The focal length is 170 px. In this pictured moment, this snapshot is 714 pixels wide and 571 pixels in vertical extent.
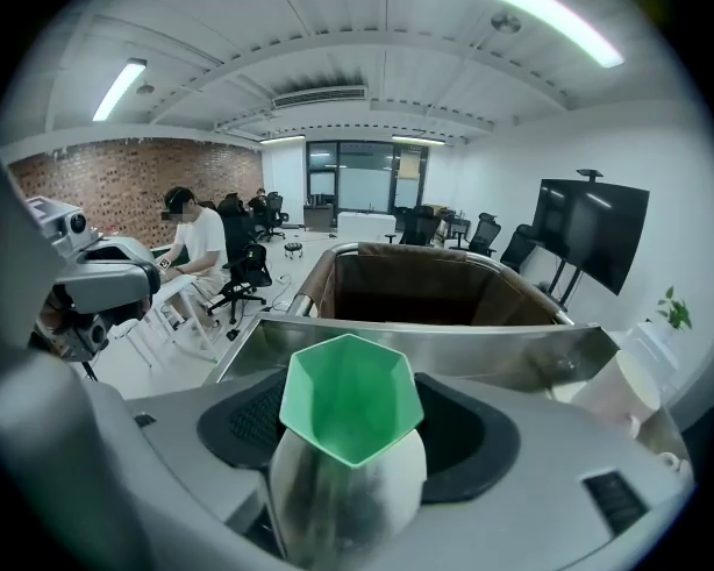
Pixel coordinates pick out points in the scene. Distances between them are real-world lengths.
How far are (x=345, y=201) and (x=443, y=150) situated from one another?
2.963 metres

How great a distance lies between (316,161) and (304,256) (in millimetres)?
3016

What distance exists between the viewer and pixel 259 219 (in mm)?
3584

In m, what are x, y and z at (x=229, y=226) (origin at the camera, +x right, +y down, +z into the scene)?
(-1.213, -0.569, 1.410)

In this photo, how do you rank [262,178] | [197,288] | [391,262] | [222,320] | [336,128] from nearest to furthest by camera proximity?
[391,262] < [197,288] < [222,320] < [336,128] < [262,178]

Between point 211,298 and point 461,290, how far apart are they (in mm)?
1739

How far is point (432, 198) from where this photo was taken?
13.800ft

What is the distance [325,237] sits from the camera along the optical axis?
437.4cm

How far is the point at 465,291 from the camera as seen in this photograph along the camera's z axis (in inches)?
17.03

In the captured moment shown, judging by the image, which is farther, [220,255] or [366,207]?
[366,207]

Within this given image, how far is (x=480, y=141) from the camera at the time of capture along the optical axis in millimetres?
2642

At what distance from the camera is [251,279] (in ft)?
4.942

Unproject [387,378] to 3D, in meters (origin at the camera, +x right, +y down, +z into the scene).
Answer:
(0.018, 0.054, 0.094)

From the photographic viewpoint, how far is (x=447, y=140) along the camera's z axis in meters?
3.446

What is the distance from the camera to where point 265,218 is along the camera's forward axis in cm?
356.0

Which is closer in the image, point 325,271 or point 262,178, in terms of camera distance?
point 325,271

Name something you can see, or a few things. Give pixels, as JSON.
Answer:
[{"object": "green cup", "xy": [350, 392]}]

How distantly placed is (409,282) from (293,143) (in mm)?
5457
